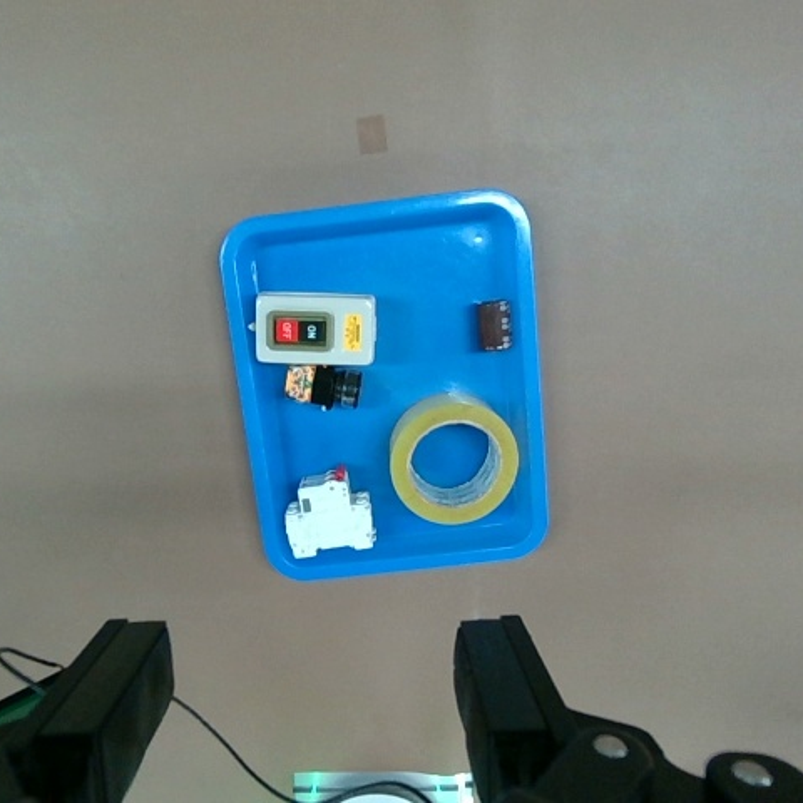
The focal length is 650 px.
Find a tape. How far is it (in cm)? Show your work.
Pixel: (462, 502)
Opposite edges: (454, 393), (454, 524)
Size in pixels = 524 - 393 = 131 px
Physical size ≈ 11.6 cm
Distance from the camera = focal length * physical size / size in pixels = 650 * 11.6 / 131 = 57.6 cm
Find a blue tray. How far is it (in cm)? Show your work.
Pixel: (437, 255)
Opposite edges: (370, 203), (413, 568)
Size in pixels = sqrt((413 - 370)^2 + (568 - 203)^2) = 368 px
Physical size ≈ 33.0 cm
Distance from the camera = focal length * physical size / size in pixels = 650 * 33.0 / 368 = 58.3 cm
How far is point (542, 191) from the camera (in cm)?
55.9
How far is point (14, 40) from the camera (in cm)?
54.0
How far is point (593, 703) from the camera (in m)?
0.668
